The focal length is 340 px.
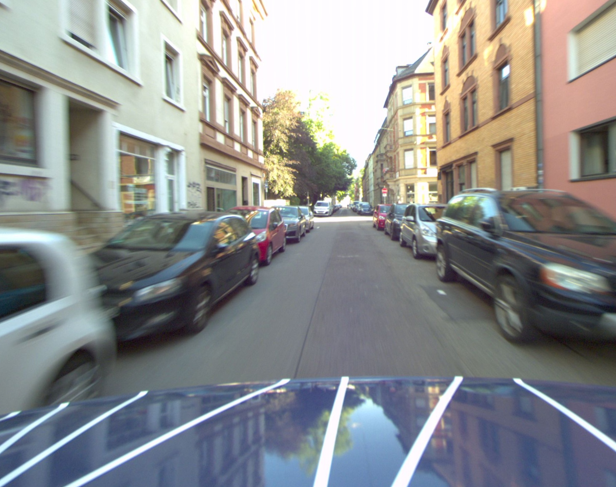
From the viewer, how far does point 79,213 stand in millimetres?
8707

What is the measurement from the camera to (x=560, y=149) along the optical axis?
8.62 meters

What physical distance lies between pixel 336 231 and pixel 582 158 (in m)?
12.5

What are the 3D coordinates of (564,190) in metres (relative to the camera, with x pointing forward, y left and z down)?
(8.62, -7.32, -1.47)

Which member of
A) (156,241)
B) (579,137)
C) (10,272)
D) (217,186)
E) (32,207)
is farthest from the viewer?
(217,186)

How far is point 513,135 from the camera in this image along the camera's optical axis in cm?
1121

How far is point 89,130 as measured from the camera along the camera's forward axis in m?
8.44

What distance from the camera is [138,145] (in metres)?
10.1

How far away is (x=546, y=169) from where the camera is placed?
367 inches

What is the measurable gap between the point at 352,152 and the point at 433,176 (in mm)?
43691

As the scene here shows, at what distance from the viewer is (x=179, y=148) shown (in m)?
12.0

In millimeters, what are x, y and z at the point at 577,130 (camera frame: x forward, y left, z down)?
(7860, -7156, -2973)

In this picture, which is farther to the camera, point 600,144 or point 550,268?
point 600,144

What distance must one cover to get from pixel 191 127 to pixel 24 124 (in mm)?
6452

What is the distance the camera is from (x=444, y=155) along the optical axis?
19519 millimetres

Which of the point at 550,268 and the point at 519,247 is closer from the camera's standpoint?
the point at 550,268

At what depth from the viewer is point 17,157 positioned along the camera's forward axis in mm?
7017

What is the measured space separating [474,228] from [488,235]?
27.9 inches

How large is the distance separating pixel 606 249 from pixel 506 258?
112cm

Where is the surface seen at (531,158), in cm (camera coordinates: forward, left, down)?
(1023, -753, -282)

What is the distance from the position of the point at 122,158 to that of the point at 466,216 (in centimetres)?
883

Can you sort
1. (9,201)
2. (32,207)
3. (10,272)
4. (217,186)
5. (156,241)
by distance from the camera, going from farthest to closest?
(217,186) > (32,207) > (9,201) > (156,241) > (10,272)

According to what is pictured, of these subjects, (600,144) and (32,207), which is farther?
(600,144)
